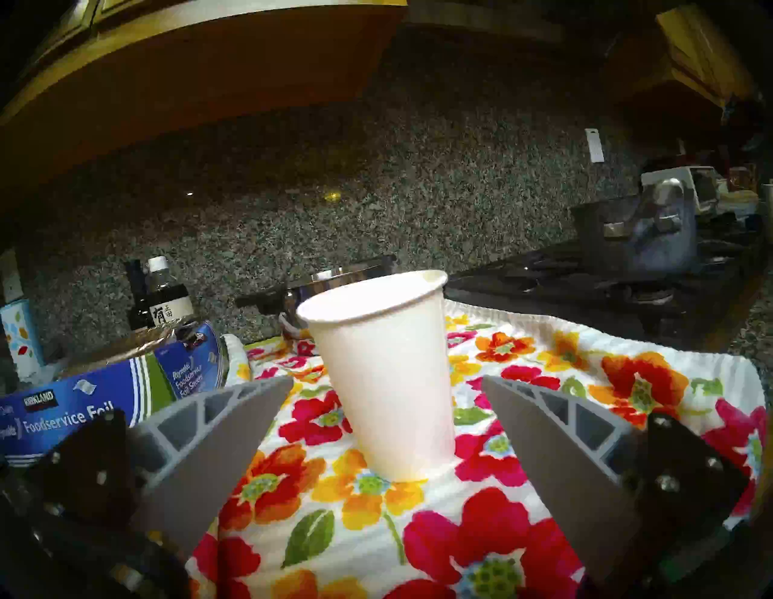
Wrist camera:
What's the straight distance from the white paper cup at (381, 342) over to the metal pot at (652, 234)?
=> 12.9 inches
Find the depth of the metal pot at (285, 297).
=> 14.6 inches
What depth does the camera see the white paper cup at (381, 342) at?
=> 5.1 inches
